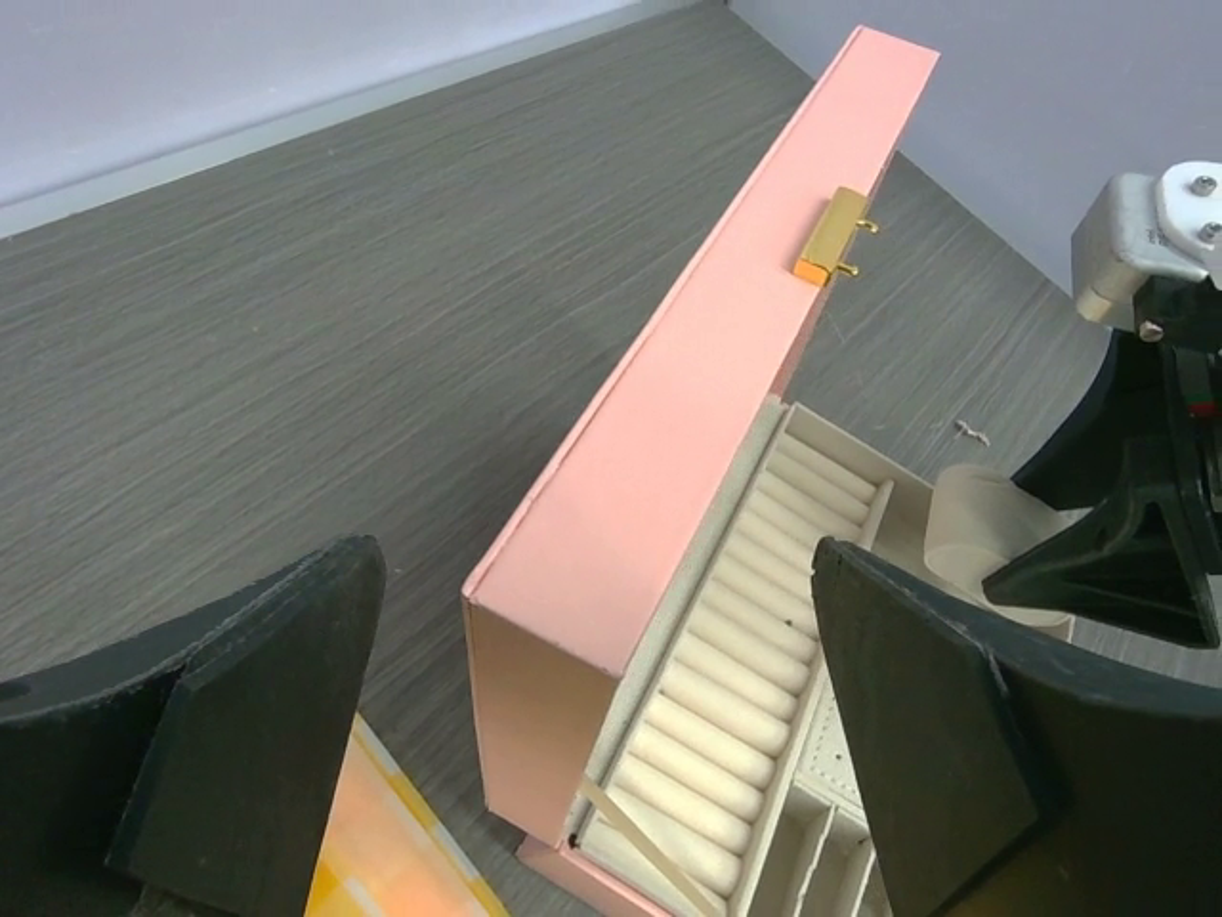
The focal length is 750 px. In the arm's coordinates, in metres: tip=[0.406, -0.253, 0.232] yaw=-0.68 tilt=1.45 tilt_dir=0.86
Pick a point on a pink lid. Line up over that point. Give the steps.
Pink lid: at (707, 363)
Where the gripper would land: (595, 554)
Offset right in the image ≈ 0.014 m
Offset up in the image ≈ 0.028 m
Image right, in the arm's axes = (cos(yaw), sin(yaw)) = (cos(-0.68), sin(-0.68)) = (0.778, -0.629)
Image up, in the arm's axes = (-sin(yaw), cos(yaw)) = (0.629, 0.778)
Move = offset right × image right + offset up × image up = 0.014 × (0.778, -0.629) + 0.028 × (0.629, 0.778) = (0.029, 0.013) m
Target = tip + move = (0.406, -0.253) + (0.029, 0.013) = (0.435, -0.240) m
Length of the move = √(0.029² + 0.013²) = 0.032 m
Lined up before the move (within 0.02 m)? 0.032 ≥ 0.02, so no
